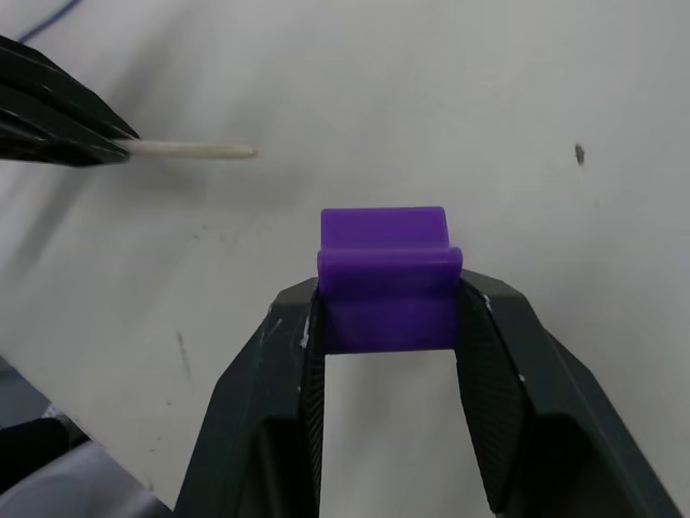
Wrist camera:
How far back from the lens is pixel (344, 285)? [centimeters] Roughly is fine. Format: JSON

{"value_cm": 9}

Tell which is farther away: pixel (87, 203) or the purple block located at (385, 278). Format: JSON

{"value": "pixel (87, 203)"}

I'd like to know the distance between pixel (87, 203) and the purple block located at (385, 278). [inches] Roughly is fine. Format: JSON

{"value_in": 7}

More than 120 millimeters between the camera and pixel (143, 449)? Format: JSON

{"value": true}

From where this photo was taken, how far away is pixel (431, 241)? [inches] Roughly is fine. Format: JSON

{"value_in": 4}

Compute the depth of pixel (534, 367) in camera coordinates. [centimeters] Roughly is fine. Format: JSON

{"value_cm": 6}

